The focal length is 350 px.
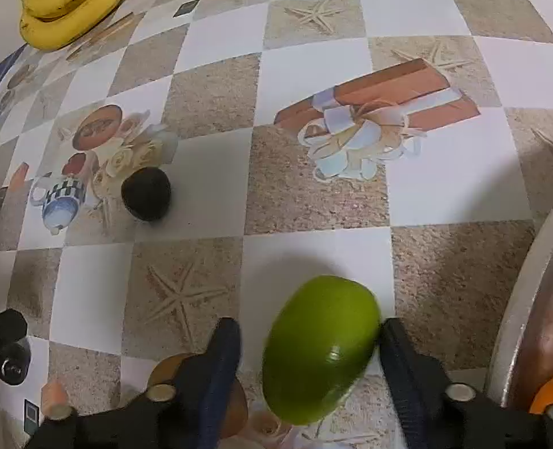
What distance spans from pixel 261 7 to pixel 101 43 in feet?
0.599

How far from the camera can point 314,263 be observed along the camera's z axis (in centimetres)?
14.7

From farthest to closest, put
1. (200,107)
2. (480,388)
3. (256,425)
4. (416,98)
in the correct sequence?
(200,107), (416,98), (256,425), (480,388)

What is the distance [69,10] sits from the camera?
30.5 centimetres

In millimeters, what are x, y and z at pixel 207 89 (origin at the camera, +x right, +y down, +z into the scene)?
(-45, -85, 207)

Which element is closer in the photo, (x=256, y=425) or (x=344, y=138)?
(x=256, y=425)

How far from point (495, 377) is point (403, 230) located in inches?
2.89

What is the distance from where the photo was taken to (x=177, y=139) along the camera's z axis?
0.198 meters

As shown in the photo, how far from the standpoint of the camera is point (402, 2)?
19.2 cm

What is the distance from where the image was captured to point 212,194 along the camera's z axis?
0.176 metres

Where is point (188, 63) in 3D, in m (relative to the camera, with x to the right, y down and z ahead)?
(-0.063, -0.113, 0.224)

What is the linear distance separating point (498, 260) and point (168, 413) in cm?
13.2

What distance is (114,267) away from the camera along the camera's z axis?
18.0cm

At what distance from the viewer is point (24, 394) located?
0.171 metres

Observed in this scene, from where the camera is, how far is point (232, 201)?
171 mm

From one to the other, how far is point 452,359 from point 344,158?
102 mm

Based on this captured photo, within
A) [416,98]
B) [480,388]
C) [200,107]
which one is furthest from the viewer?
[200,107]

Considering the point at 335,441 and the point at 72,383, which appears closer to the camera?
the point at 335,441

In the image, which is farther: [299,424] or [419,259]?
[419,259]

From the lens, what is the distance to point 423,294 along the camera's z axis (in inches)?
5.07

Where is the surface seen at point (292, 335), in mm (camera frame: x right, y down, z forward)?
(5, 35, 107)

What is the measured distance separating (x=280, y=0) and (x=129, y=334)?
0.244 m

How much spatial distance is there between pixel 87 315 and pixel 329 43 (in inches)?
8.42
